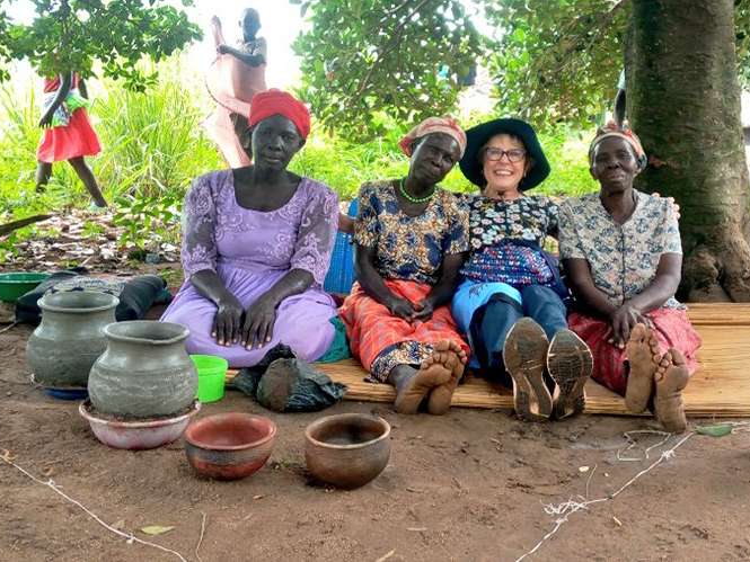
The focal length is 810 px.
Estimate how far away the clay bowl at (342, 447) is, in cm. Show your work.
Endpoints: (303, 450), (392, 450)
Physical size: about 27.9 cm
Size in the image = 392 - 303 = 89 px
Distance = focal length * physical size / size in the image = 810 * 27.9 / 89 = 253.9 cm
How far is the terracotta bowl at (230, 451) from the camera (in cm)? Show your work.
Endpoints: (183, 442), (274, 442)
Physical size: about 29.1 cm
Size in the image = 274 - 183 = 91 px
Distance = focal length * physical size / size in the image = 810 * 29.1 / 91 = 259.0 cm
